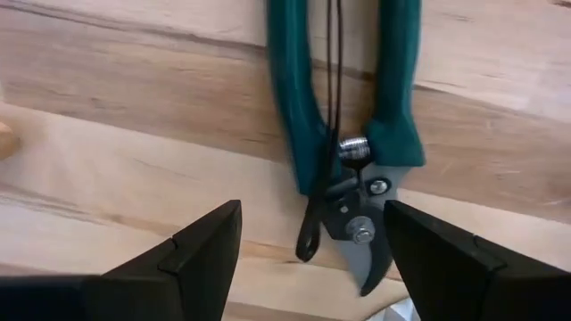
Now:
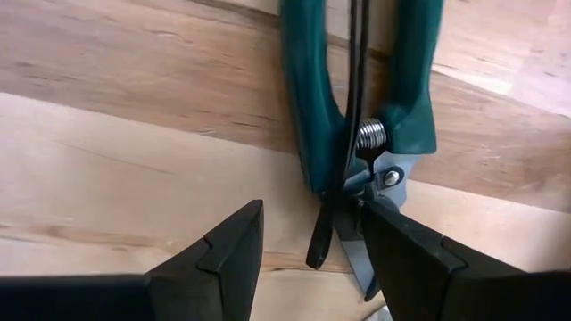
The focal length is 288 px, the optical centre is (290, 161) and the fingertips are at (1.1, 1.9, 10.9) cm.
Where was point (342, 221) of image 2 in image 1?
[332, 222]
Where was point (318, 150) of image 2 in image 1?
[302, 159]
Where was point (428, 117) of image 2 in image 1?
[412, 133]
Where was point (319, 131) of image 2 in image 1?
[302, 143]
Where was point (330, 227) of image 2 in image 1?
[318, 227]
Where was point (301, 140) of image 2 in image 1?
[290, 151]
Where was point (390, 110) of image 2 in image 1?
[373, 126]
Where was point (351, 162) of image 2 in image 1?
[333, 171]
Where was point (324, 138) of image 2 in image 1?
[308, 150]
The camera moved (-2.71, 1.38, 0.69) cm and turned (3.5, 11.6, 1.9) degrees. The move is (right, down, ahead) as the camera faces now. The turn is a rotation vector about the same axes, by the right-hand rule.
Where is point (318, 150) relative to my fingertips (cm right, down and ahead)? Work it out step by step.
In image 1: (302, 159)
Lens distortion: small
With the camera's turn undone = (302, 159) rotated by (-3.5, -11.6, -1.9) degrees = (243, 177)
Disparity in x = 243 - 318 = -75 px
Pixels from centre = 243 - 290 = -47 px
Depth = (focal length * move right - pixels from centre * move ahead) / disparity = (288 * (-2.71) - (-47) * 0.69) / (-75) = (-780.48 - (-32.43)) / (-75) = -748.05 / (-75) = 10.0 cm
Right of the camera = (x - centre x) * depth / focal length = (318 - 290) * 10.0 / 288 = 1.0 cm
Down from the camera = (y - centre y) * depth / focal length = (150 - 161) * 10.0 / 288 = -0.4 cm
Offset = (right, down, depth) - fingertips = (1.0, -0.4, 10.0) - (1.1, 1.9, 10.9) = (-0.1, -2.3, -0.9) cm
Between the fingers? no
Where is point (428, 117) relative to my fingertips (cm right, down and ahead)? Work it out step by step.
In image 1: (412, 133)
Lens distortion: small
With the camera's turn undone = (412, 133) rotated by (-3.5, -11.6, -1.9) degrees = (347, 149)
Disparity in x = 347 - 428 = -81 px
Pixels from centre = 347 - 290 = 57 px
Depth = (focal length * move right - pixels from centre * move ahead) / disparity = (288 * (-2.71) - 57 * 0.69) / (-81) = (-780.48 - 39.33) / (-81) = -819.81 / (-81) = 10.1 cm
Right of the camera = (x - centre x) * depth / focal length = (428 - 290) * 10.1 / 288 = 4.8 cm
Down from the camera = (y - centre y) * depth / focal length = (117 - 161) * 10.1 / 288 = -1.5 cm
Offset = (right, down, depth) - fingertips = (4.8, -1.5, 10.1) - (1.1, 1.9, 10.9) = (3.7, -3.4, -0.8) cm
Between the fingers? no
